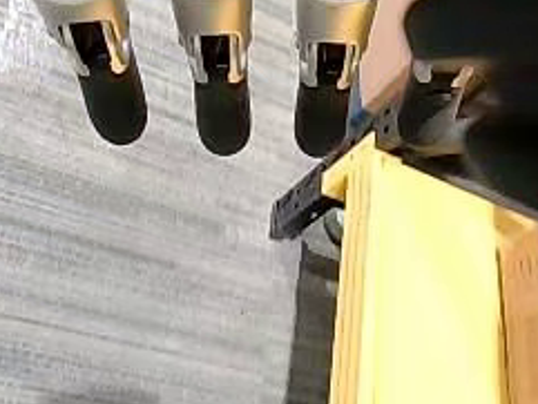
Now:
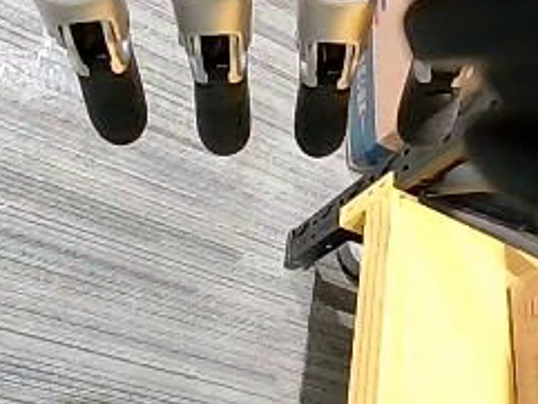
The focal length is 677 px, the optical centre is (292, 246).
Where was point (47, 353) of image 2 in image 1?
[23, 333]
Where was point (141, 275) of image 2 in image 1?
[120, 251]
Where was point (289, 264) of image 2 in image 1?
[274, 235]
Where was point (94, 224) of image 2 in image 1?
[69, 200]
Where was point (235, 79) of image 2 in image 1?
on the gripper
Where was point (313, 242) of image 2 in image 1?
[297, 211]
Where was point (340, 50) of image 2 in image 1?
on the gripper
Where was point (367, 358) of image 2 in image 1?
[349, 326]
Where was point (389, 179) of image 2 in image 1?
[370, 141]
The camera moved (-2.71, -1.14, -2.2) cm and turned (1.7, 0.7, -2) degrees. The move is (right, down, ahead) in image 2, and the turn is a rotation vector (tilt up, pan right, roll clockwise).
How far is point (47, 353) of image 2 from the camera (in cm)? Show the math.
Match in image 1: (23, 333)
Lens distortion: small
With the camera's turn undone = (23, 333) rotated by (-1.7, -0.7, 2) degrees = (9, 344)
Parallax in x = 9 - 47 = -38 px
Pixels from centre = 9 - 292 = -283 px
Depth = (focal length × move right - pixels from centre × move ahead) / parallax = (677 × (-2.71) - (-283) × (-2.2)) / (-38) = (-1834.67 - 622.6) / (-38) = -2457.27 / (-38) = 64.7 cm
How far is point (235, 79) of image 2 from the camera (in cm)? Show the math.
Match in image 1: it moves with the camera, so can't triangulate
Estimated depth ≈ 16.3 cm
